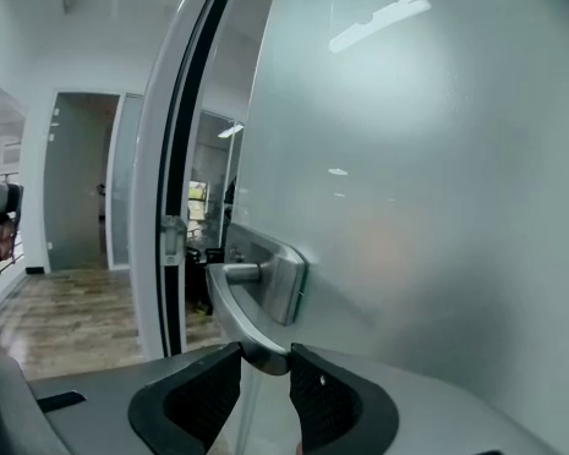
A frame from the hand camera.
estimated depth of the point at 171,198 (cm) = 22.0
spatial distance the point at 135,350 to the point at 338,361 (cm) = 160.0
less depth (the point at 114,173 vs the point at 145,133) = point at 145,133
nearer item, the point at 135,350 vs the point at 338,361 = point at 338,361
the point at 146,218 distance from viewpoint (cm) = 20.2
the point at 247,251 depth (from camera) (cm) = 19.0
